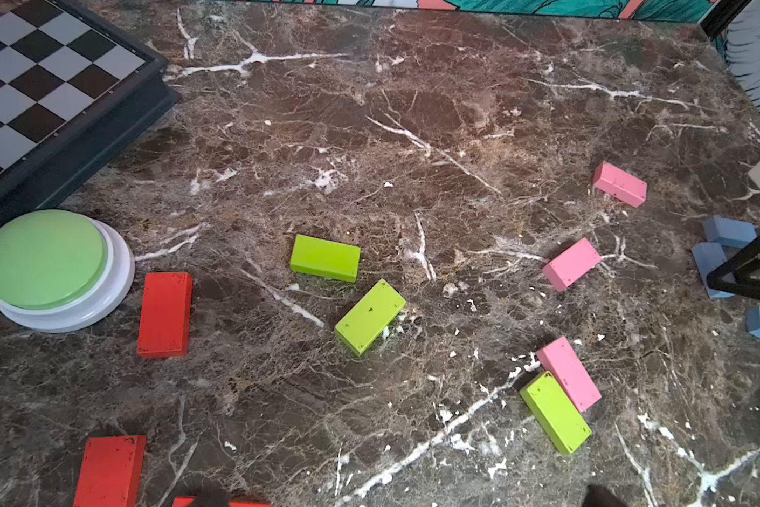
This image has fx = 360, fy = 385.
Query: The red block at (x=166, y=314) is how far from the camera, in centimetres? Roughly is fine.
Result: 27 cm.
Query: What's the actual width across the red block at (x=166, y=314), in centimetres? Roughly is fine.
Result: 4 cm.
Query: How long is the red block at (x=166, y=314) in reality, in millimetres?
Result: 63 mm.
